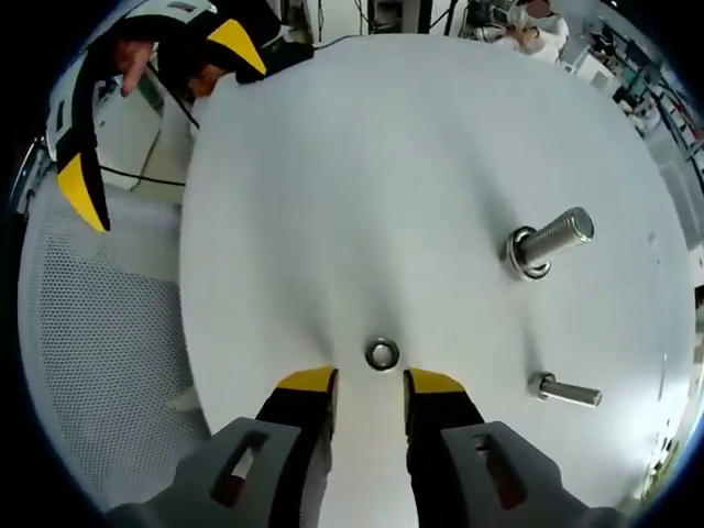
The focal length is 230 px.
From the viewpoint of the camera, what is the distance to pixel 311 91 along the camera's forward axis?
0.611ft

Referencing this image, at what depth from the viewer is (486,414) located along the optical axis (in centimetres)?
11.2

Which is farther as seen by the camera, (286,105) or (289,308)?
(286,105)

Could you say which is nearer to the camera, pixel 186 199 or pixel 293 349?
pixel 293 349

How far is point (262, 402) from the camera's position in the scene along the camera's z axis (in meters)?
0.122

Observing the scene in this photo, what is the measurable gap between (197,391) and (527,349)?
9.22 inches

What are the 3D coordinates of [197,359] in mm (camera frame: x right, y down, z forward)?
(-117, 65, 130)

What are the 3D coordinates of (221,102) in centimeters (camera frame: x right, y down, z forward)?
(-17.4, -21.0, 20.0)

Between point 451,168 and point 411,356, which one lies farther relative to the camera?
point 451,168

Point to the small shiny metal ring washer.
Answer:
(382, 354)

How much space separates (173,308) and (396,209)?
0.628 ft

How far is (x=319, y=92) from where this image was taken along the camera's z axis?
185mm

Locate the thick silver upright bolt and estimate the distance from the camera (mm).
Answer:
[545, 245], 96 mm

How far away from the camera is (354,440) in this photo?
11.4 centimetres

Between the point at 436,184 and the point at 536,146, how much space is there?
0.139 metres

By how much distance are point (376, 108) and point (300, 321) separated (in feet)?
0.612

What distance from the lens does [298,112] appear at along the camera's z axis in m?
0.178

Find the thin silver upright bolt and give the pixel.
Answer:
[567, 389]

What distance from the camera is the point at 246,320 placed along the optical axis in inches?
5.32

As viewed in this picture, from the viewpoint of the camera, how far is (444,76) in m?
0.188
